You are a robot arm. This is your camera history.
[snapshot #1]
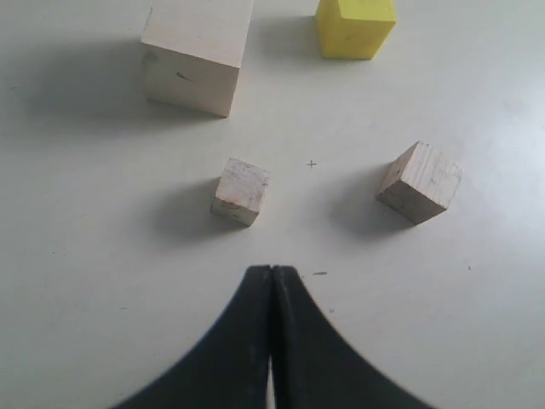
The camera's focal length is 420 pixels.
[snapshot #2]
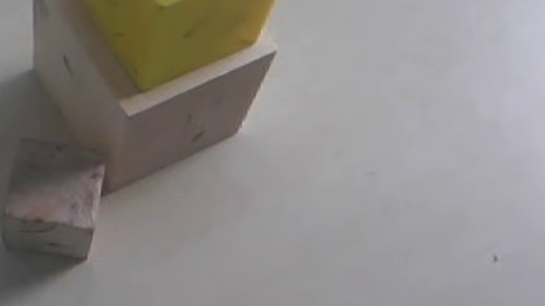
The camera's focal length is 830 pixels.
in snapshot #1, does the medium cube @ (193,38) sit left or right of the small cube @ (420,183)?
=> left
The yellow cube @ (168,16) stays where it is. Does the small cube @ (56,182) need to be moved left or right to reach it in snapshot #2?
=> right
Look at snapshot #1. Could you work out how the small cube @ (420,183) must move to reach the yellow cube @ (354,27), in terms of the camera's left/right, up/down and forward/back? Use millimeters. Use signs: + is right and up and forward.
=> [-47, 156, 55]
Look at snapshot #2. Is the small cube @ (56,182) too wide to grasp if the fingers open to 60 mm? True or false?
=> false
